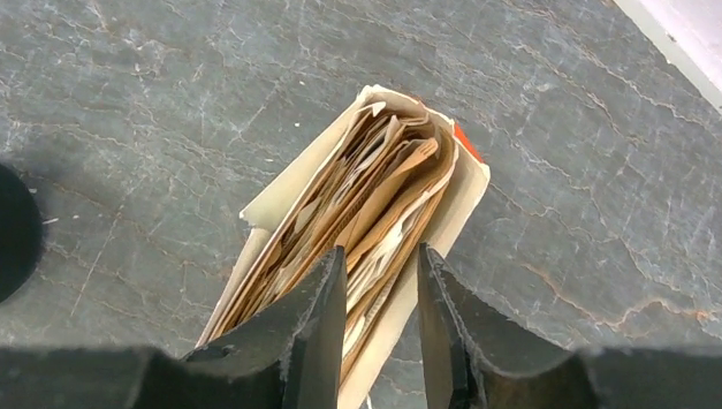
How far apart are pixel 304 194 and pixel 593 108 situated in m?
0.247

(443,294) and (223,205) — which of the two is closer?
(443,294)

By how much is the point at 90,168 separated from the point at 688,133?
1.277 ft

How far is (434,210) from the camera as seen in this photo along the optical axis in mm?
183

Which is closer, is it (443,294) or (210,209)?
(443,294)

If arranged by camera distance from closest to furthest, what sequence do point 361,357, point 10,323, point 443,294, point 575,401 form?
point 575,401, point 443,294, point 361,357, point 10,323

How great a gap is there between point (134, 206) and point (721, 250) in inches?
15.31

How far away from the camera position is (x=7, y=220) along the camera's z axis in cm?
26.7

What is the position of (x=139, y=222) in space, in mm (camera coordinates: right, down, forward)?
(-126, 11, 290)

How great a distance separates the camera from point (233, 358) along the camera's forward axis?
0.071 m

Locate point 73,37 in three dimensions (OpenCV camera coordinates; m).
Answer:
(-0.164, -0.095, 0.291)

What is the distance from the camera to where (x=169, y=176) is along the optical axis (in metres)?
0.294

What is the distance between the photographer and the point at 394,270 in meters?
0.181

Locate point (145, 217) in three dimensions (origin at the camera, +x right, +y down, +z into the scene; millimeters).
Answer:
(-122, 7, 291)

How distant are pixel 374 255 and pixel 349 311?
22mm

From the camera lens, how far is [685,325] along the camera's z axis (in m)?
0.331

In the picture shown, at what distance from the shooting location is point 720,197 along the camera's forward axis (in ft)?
1.113

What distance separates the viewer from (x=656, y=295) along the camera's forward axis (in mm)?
329

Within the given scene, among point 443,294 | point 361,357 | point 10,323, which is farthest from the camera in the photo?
point 10,323

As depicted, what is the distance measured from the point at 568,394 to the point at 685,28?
0.394 m

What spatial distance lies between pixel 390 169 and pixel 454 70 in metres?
0.162

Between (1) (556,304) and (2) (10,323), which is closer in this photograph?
(2) (10,323)

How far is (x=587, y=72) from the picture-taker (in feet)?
1.085
